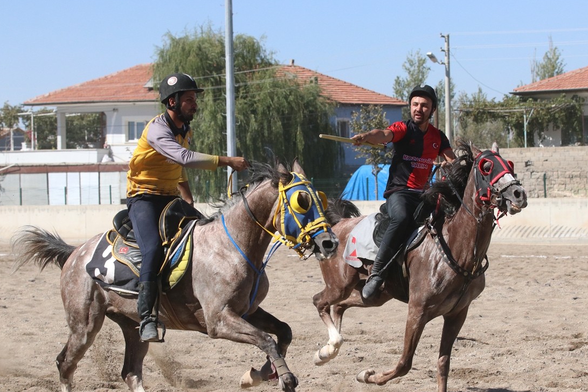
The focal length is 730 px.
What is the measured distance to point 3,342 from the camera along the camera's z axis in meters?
8.96

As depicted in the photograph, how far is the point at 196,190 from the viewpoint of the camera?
32122mm

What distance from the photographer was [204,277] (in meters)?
5.53

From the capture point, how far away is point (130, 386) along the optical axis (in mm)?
6065

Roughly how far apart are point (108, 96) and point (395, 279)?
138ft

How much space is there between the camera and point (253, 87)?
36.6m

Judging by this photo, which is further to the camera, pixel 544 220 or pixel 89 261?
pixel 544 220

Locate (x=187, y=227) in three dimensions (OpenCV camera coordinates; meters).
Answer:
(-0.85, 0.25, 5.89)

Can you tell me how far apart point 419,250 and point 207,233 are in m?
2.16

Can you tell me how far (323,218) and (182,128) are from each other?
1557 millimetres

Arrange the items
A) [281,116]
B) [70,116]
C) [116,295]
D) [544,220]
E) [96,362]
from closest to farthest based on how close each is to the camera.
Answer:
[116,295]
[96,362]
[544,220]
[281,116]
[70,116]

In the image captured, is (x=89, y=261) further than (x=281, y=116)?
No

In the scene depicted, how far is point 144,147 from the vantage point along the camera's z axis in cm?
579

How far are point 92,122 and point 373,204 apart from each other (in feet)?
188

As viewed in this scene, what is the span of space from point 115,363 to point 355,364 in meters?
2.60

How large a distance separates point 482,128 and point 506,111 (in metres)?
13.1

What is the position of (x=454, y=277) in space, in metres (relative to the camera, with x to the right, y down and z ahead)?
(1.42, 0.72, 6.46)

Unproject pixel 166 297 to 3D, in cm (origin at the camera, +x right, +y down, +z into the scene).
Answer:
(-101, 81, 579)

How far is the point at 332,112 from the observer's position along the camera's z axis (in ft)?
130

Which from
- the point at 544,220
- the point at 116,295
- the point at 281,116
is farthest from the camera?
the point at 281,116

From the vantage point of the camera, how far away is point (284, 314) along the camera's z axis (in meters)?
10.6

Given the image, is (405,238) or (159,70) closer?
(405,238)

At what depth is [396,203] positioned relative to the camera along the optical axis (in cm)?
704
